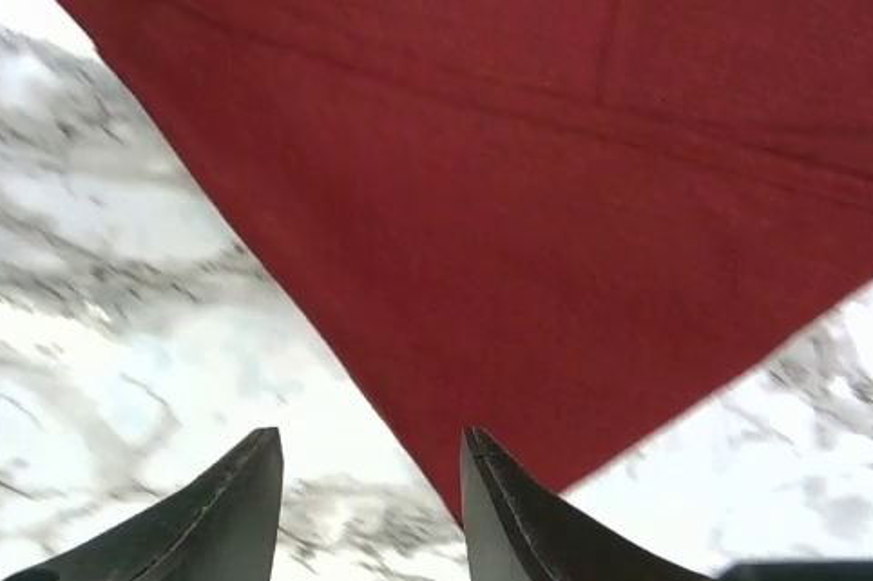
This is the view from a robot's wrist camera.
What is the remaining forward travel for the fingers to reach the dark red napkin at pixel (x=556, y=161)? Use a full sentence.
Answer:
The fingertips would come level with the dark red napkin at pixel (x=556, y=161) after a forward move of 4.6 inches.
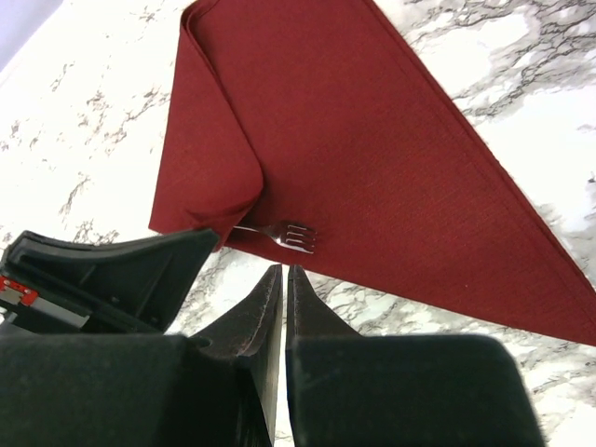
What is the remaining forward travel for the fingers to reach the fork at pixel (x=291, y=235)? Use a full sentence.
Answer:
The fingertips would come level with the fork at pixel (x=291, y=235) after a forward move of 5.6 inches.
